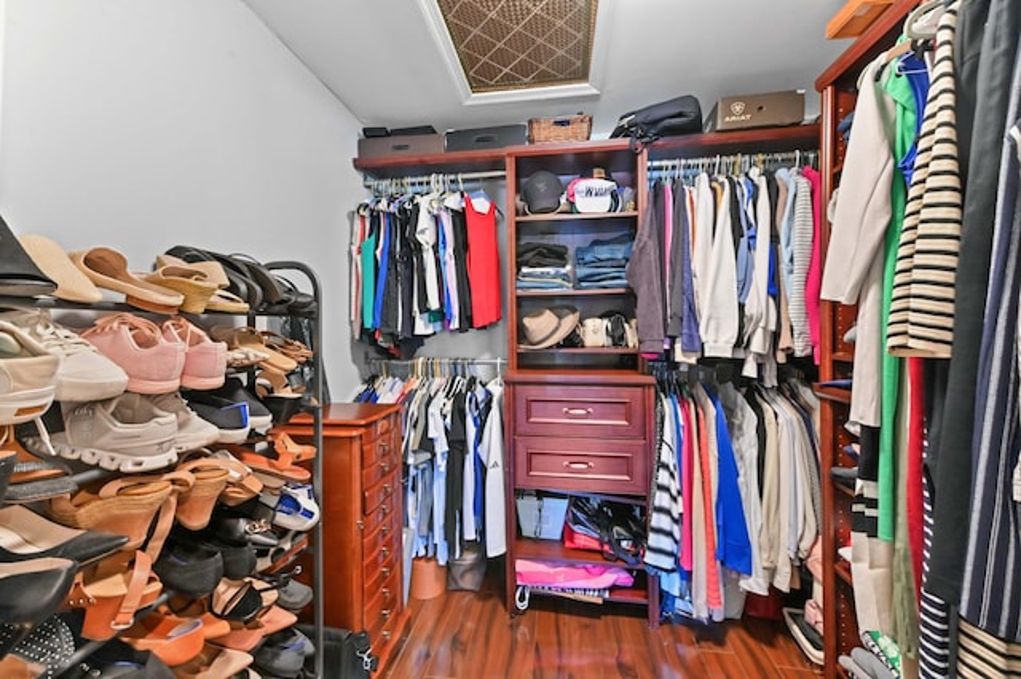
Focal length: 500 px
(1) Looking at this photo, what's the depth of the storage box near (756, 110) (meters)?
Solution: about 1.892 meters
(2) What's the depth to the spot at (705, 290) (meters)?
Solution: about 1.800 meters
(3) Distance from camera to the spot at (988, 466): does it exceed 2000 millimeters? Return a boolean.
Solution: false
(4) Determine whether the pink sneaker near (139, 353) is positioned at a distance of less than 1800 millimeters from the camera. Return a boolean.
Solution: true
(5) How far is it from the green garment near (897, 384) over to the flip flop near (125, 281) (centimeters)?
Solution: about 149.5 centimeters
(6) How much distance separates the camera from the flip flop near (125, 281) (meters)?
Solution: about 0.926 meters
